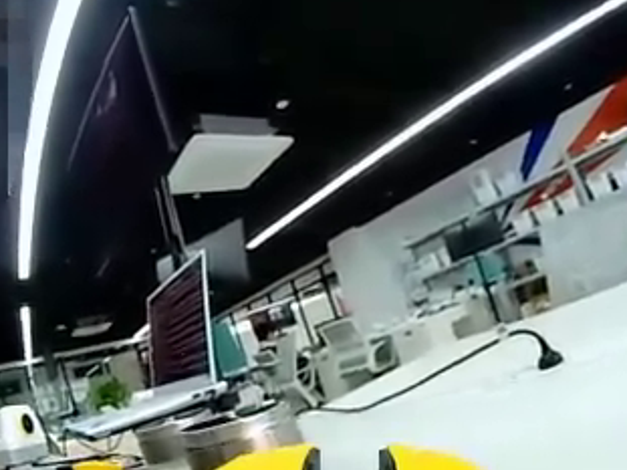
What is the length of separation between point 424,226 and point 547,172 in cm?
175.1

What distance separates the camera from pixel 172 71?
2.848 metres

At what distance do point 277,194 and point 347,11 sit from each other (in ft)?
8.812

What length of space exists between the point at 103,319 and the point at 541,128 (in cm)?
640.5

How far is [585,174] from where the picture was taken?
425.8cm

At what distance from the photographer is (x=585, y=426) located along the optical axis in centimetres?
25.6

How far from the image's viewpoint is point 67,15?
1498mm

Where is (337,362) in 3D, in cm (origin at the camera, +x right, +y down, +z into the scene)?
(22.2, 121.7, 395.0)

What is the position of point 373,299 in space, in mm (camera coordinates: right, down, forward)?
(767, 822, 5344)

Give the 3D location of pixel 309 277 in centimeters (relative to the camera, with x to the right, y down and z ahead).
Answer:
(-5.7, 57.2, 574.7)

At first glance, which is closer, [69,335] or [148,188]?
[148,188]

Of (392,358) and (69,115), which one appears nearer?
(69,115)

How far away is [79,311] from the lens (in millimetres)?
5403

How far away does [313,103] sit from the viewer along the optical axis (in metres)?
3.775

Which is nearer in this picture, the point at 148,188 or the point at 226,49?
the point at 148,188

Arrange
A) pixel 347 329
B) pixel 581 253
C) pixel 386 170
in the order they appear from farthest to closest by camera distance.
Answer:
1. pixel 386 170
2. pixel 347 329
3. pixel 581 253

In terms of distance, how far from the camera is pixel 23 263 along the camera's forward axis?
11.989 feet

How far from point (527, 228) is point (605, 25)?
2702mm

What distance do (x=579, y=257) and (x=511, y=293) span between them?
3.724m

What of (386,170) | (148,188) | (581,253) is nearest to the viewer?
(148,188)

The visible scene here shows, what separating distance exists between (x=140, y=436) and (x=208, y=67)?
311.9cm

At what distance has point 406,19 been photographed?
3009 mm

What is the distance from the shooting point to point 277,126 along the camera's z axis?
390.0 cm
